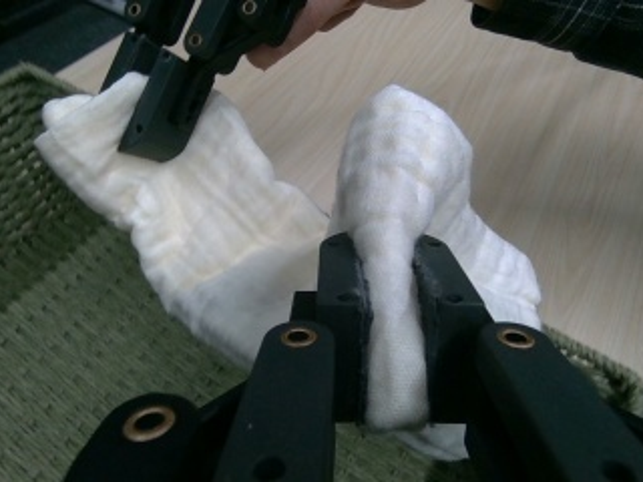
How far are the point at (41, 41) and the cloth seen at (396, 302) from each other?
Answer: 1968 millimetres.
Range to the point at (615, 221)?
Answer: 370 millimetres.
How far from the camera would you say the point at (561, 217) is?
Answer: 371 millimetres.
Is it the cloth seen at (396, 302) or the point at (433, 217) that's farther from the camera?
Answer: The point at (433, 217).
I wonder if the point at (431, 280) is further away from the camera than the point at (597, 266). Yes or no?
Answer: No.
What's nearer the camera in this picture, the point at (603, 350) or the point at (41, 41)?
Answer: The point at (603, 350).
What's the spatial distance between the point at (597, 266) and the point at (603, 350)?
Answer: 74 millimetres.
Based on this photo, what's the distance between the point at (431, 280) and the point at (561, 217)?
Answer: 344 millimetres.
